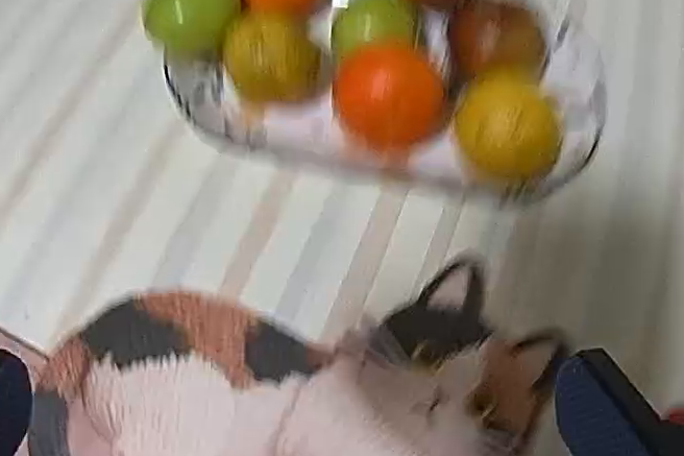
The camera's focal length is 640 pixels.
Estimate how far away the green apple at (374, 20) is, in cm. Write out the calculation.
True span: about 5.3 cm
Edges: (332, 31), (415, 11)
Span in pixels = sqrt((415 - 332)^2 + (31 - 11)^2) = 85 px
Depth = focal length * true span / span in pixels = 640 * 5.3 / 85 = 39.9 cm
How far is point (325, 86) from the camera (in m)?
0.402
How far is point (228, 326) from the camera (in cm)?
34.6
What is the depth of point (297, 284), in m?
0.355
